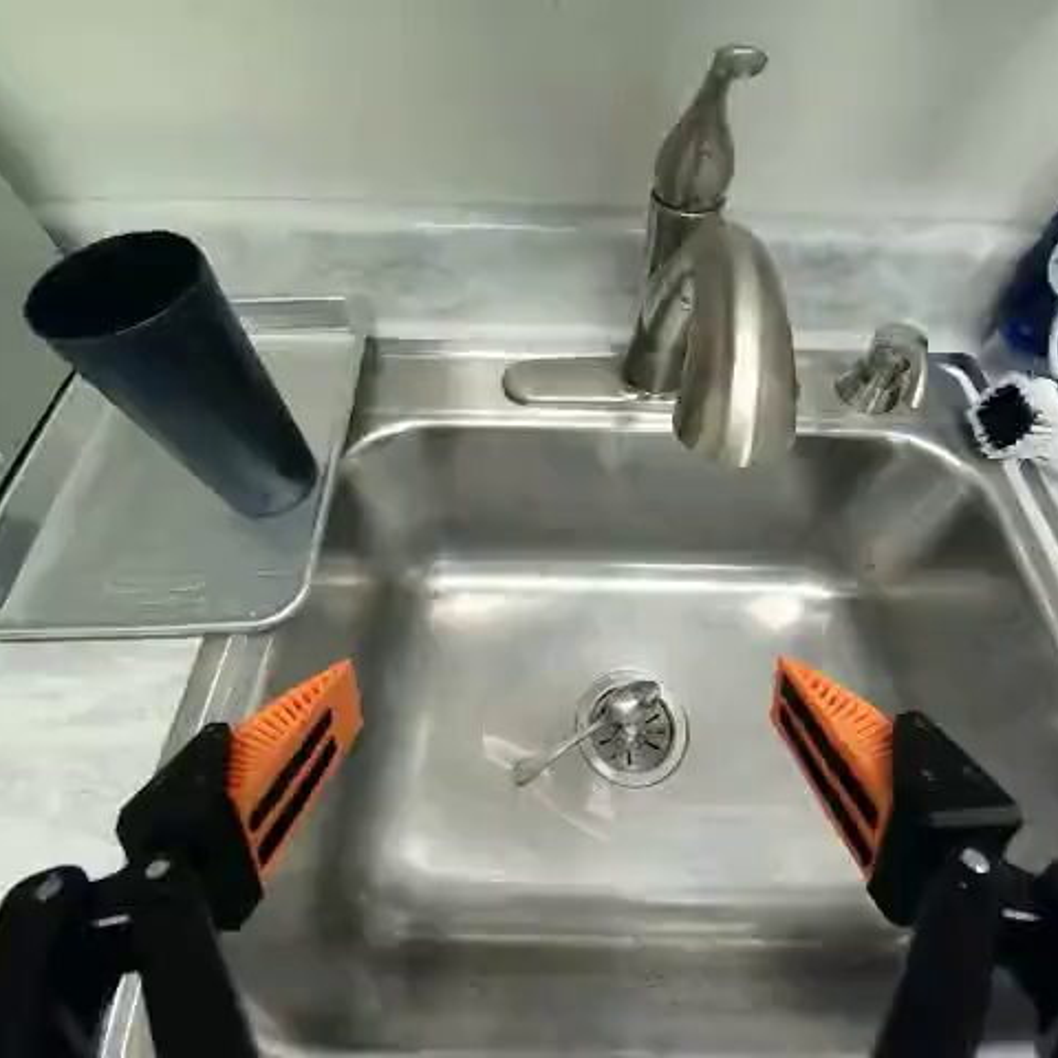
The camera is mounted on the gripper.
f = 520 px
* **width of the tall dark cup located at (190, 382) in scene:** 8.0 centimeters
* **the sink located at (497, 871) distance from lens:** 45.0 centimeters
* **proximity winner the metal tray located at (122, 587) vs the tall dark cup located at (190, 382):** the tall dark cup
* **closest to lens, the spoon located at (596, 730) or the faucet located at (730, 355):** the faucet
